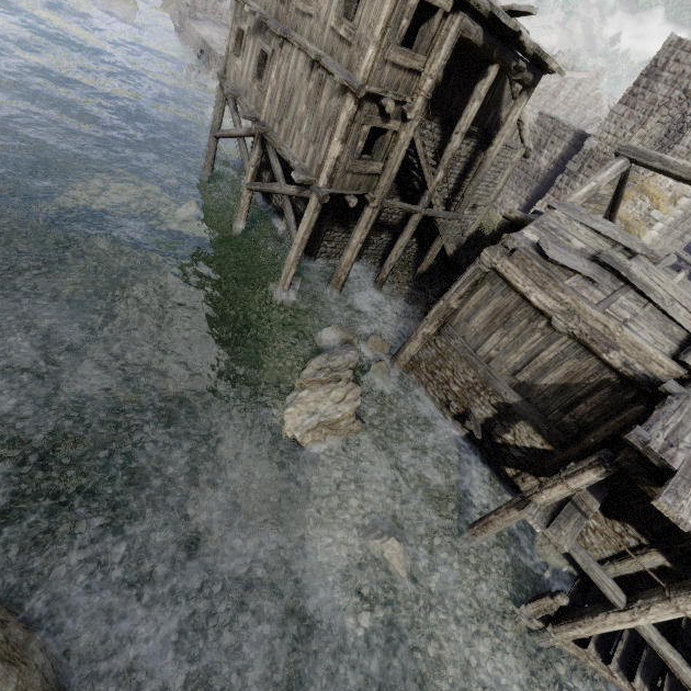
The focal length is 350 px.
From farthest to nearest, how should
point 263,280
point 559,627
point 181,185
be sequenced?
1. point 181,185
2. point 263,280
3. point 559,627

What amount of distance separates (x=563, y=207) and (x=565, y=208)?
0.22ft

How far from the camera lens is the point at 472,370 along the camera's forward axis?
410 inches

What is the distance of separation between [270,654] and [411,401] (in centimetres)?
749

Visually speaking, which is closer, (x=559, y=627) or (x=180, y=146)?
(x=559, y=627)

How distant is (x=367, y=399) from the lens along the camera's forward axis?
11.4 meters

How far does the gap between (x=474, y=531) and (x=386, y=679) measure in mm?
3566

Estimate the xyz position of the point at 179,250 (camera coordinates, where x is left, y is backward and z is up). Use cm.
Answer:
(645, -1363, 368)

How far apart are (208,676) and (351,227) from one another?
14538 mm

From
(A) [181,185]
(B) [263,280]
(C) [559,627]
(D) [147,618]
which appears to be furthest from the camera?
(A) [181,185]

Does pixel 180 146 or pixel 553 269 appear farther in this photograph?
pixel 180 146

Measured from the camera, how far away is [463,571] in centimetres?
856

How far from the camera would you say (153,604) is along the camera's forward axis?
632cm

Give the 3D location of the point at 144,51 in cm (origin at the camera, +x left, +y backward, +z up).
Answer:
(1671, -2909, 2445)

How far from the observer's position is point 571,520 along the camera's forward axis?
726 cm

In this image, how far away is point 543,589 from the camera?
856 centimetres

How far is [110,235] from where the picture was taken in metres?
12.7

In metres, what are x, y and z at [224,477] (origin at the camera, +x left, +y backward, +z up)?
(2.85, -8.28, -3.10)

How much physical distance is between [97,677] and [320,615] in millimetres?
3715

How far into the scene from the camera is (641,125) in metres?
17.4

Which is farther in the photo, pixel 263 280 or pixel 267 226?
pixel 267 226

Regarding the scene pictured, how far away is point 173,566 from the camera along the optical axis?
681 centimetres

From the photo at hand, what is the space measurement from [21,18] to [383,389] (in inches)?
1418
